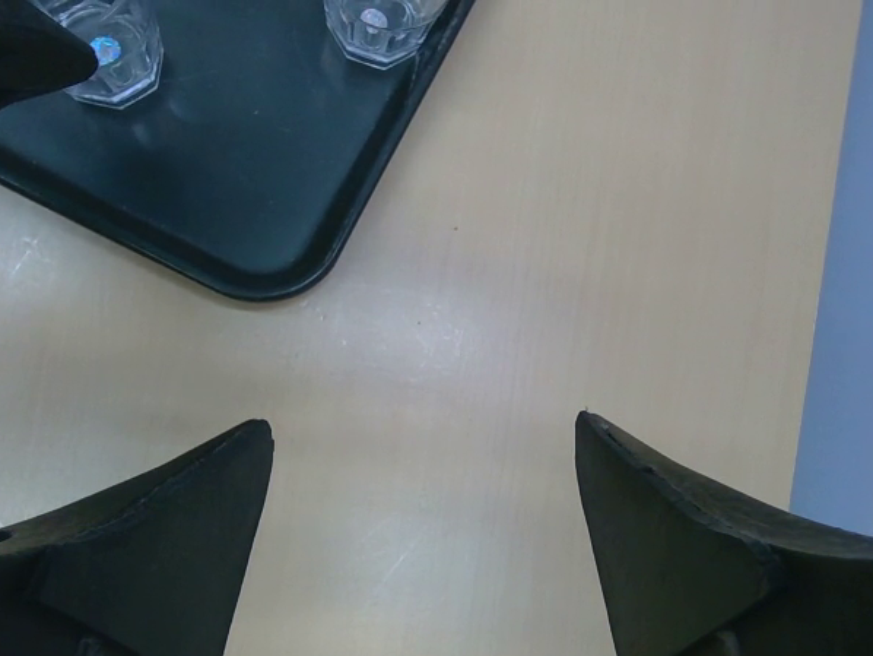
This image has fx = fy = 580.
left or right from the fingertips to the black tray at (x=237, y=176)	left
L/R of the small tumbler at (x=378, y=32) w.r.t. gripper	left
